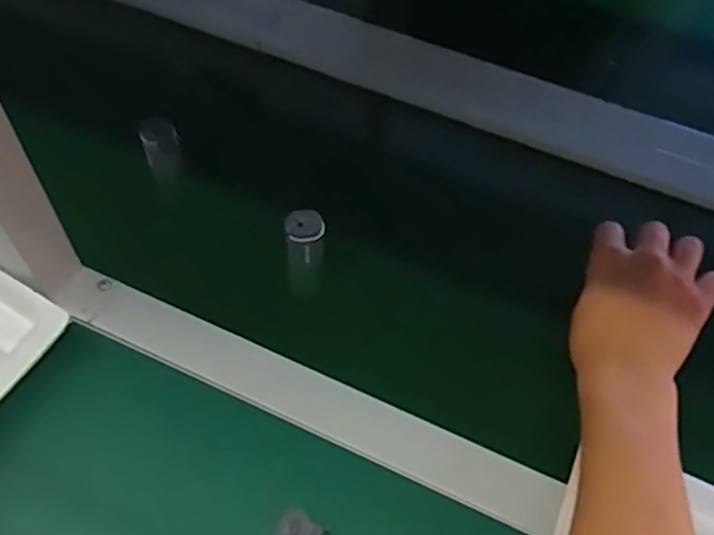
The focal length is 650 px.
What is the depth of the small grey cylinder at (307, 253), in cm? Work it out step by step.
Endpoints: (305, 209), (305, 297)
True size ≈ 7.2 cm
Apparent size = 297 − 209 = 88 px
Distance = focal length × true size / apparent size = 650 × 7.2 / 88 = 53.2 cm
